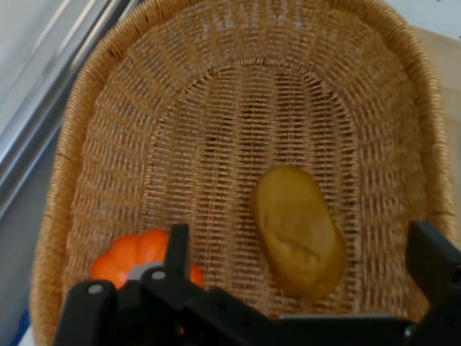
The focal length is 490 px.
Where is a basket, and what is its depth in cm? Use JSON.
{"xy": [91, 136], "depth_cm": 39.3}
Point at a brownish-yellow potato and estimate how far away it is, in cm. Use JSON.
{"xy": [296, 230], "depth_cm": 32.5}
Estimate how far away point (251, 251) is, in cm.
36.9
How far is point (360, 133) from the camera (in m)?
0.38
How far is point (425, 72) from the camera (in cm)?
32.2
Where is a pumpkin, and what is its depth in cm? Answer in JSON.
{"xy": [129, 259], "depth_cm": 33.6}
